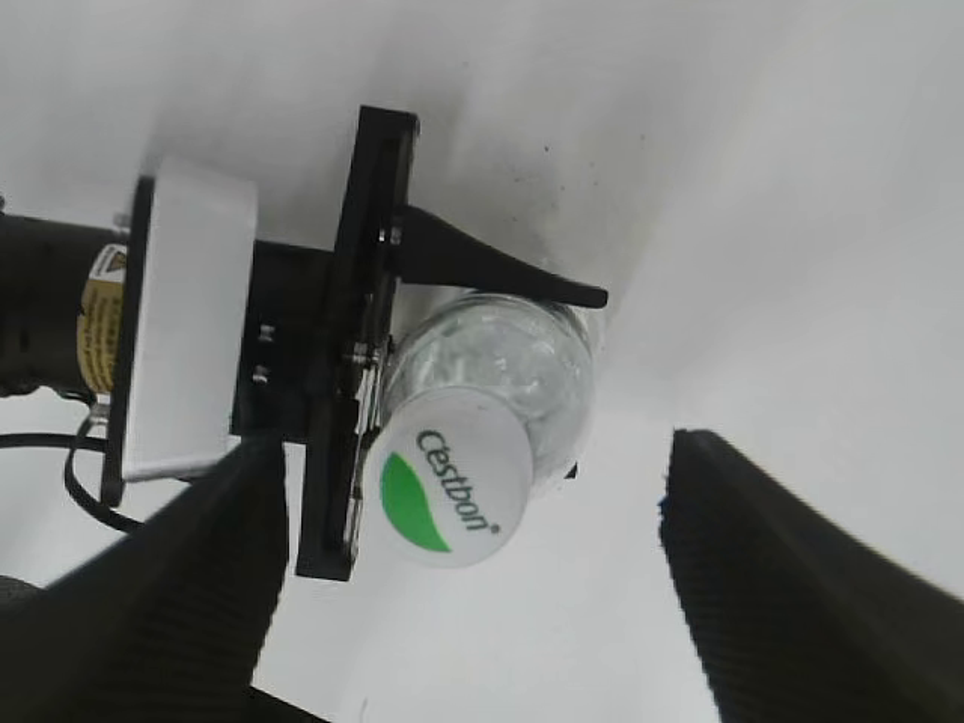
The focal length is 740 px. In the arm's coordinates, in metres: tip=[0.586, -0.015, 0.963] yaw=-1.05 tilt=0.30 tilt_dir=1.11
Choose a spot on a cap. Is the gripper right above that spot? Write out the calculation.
Cap: at (446, 476)
Where the gripper would land: (490, 458)
Offset right in the picture ≈ -0.008 m
Offset up in the picture ≈ -0.004 m
Picture right, in the arm's axes = (cos(yaw), sin(yaw)) = (cos(-1.05), sin(-1.05)) = (0.498, -0.867)
Picture up, in the arm's axes = (-sin(yaw), cos(yaw)) = (0.867, 0.498)
Move = offset right × picture right + offset up × picture up = -0.008 × (0.498, -0.867) + (-0.004) × (0.867, 0.498) = (-0.007, 0.005) m
New position = tip + move = (0.586, -0.015) + (-0.007, 0.005) = (0.579, -0.010) m
Distance to move = √((-0.007)² + 0.005²) = 0.009 m
Lined up (within 0.02 m)? 0.009 < 0.02, so yes
